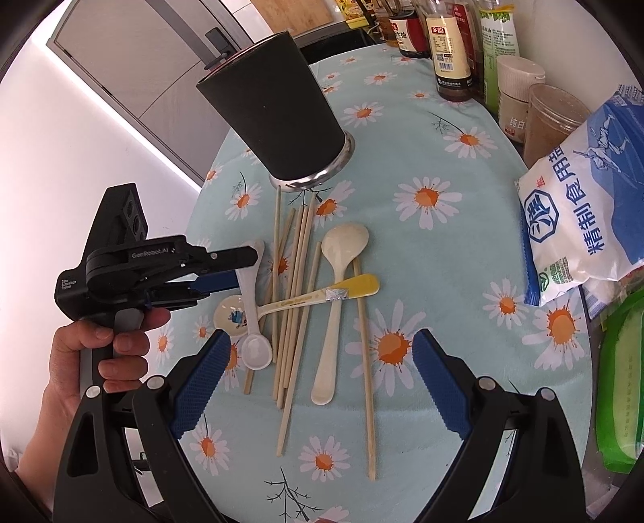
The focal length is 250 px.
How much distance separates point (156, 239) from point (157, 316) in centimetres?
7.5

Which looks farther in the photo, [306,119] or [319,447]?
[306,119]

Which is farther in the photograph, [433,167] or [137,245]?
[433,167]

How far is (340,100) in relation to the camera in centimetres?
34.1

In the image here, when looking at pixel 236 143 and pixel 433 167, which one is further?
pixel 236 143

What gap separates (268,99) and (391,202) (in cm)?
14.8

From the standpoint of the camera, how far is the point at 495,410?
5.2cm

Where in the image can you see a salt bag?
[584,225]

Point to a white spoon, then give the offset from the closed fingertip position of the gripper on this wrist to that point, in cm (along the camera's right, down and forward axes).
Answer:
[252, 306], offset (-6.2, -0.1, 8.9)

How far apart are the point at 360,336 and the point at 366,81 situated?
42.3cm

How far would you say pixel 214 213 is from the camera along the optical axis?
0.340m

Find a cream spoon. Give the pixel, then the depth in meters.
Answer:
[342, 258], 0.202 meters

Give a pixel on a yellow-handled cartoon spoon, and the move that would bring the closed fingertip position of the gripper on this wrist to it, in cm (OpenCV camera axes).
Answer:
[306, 300], offset (-1.2, -1.0, 7.1)

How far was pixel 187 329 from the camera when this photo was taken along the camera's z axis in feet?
0.867

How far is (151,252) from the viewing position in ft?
0.452

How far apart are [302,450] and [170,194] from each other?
1715 millimetres

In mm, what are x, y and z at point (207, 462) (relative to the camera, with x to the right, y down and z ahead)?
(-117, 205, 177)

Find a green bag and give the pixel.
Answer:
[624,386]

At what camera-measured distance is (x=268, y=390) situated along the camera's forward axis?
0.622 feet

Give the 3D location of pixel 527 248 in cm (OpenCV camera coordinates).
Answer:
(16.3, -1.5, 14.2)

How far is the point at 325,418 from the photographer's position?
161 millimetres

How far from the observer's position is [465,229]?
17.5 centimetres
